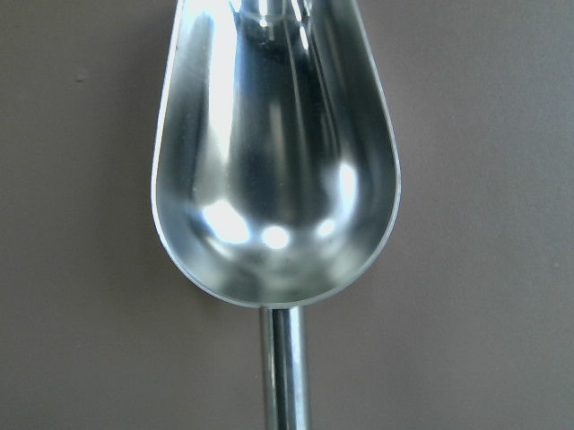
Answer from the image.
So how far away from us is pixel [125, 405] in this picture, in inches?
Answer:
About 9.1 inches
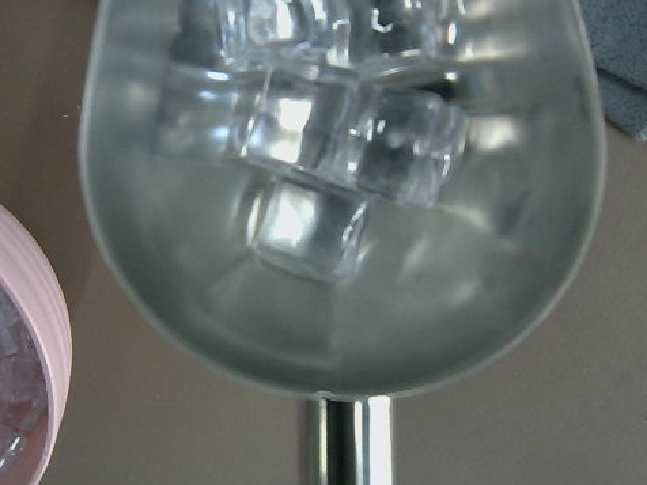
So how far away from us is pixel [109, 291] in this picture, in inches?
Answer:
About 13.6 inches
